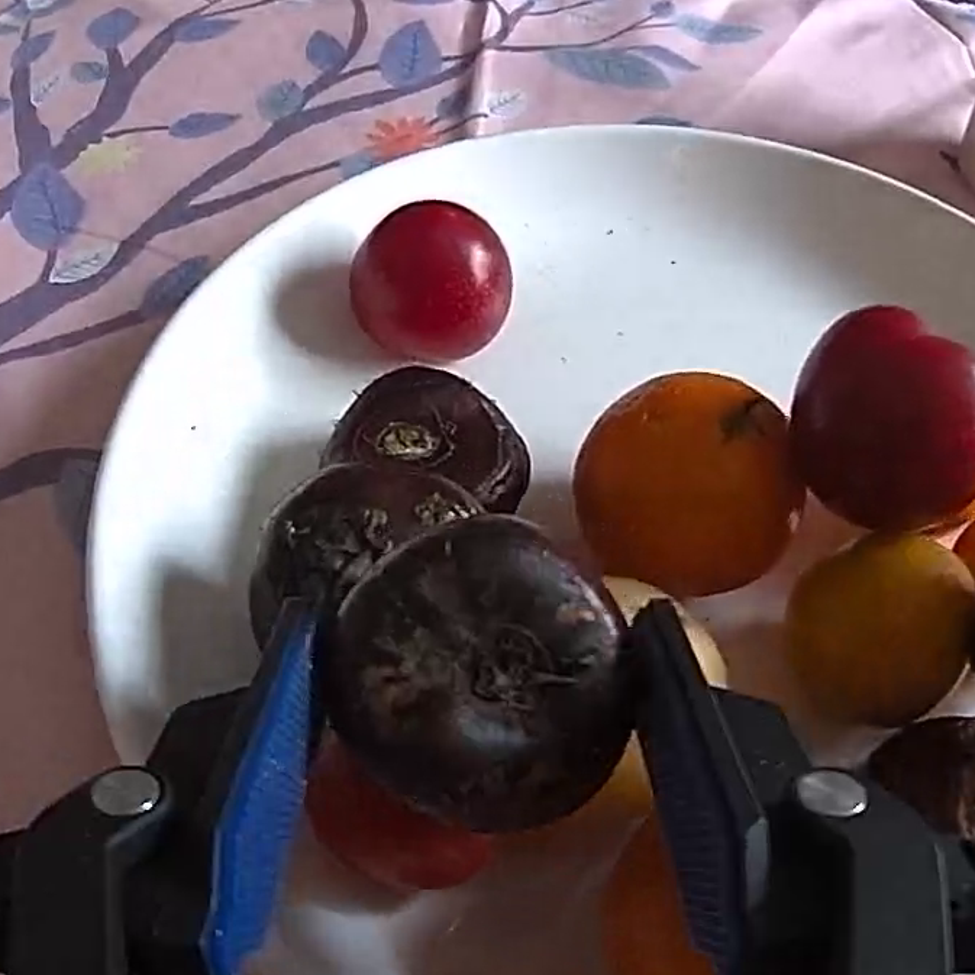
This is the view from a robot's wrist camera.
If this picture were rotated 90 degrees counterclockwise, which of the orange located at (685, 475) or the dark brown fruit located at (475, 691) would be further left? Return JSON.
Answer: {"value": "the orange"}
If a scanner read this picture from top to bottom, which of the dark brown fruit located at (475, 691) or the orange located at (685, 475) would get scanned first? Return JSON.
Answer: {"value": "the orange"}
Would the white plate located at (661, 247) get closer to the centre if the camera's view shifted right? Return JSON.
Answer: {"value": "yes"}
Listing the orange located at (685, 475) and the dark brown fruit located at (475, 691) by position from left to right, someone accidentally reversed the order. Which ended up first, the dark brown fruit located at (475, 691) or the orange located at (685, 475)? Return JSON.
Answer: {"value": "the orange"}
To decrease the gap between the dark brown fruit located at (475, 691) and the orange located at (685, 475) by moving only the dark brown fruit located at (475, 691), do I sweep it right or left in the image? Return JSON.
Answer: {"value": "right"}
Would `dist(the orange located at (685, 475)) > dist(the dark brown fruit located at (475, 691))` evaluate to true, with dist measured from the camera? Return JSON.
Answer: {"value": "yes"}
